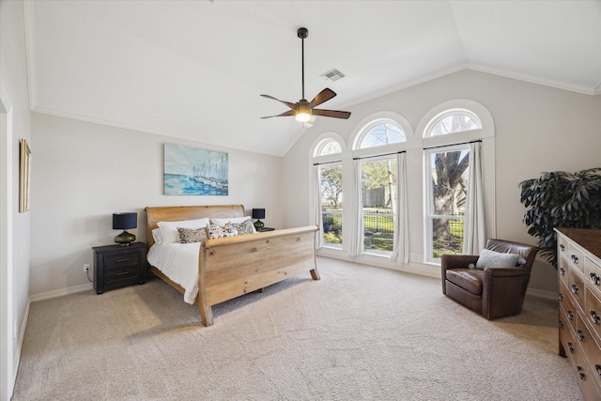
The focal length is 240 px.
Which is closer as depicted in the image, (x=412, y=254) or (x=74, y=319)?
(x=74, y=319)

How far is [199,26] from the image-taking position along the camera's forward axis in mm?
2963

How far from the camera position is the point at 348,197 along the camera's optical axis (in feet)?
17.5

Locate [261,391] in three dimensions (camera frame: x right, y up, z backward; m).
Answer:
(-0.28, -1.37, -1.76)

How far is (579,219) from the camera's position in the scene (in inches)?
102

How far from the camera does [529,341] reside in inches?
91.0

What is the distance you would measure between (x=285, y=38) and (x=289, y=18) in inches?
14.4

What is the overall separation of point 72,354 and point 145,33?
11.8ft

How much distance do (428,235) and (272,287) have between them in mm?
2895

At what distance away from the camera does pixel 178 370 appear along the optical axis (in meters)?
1.98

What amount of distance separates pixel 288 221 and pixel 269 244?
3274mm

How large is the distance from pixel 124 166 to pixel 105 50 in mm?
1782

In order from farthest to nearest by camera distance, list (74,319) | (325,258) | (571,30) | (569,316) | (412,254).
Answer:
(325,258)
(412,254)
(74,319)
(571,30)
(569,316)

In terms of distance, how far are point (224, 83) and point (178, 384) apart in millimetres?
4165

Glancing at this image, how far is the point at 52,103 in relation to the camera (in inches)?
135

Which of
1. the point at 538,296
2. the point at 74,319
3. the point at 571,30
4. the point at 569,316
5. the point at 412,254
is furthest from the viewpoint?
the point at 412,254

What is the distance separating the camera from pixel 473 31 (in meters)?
2.91

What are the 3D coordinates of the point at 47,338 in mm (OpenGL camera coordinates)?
(-2512, -1370, -2420)

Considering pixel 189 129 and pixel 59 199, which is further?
pixel 189 129

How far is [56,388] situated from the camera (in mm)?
1787

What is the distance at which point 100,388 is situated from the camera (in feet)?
5.87

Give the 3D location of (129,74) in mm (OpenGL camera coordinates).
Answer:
(-2477, 1818, -3523)
